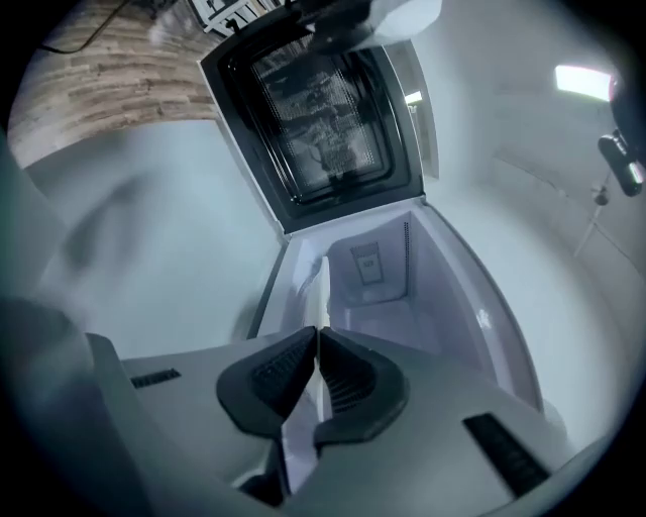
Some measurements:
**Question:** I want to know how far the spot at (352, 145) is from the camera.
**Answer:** Around 18.4 cm.

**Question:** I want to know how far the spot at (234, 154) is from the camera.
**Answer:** Around 19.6 cm.

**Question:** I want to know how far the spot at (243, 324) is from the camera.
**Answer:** Around 16.2 cm.

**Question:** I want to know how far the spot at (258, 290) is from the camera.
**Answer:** Around 20.1 cm.

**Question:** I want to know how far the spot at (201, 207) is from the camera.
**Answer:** Around 14.2 cm.

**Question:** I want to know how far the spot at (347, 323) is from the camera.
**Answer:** Around 37.8 cm.

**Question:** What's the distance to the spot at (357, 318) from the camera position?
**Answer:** The depth is 38.4 cm.

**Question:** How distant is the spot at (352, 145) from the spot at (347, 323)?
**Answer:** Around 38.6 cm, point to point.

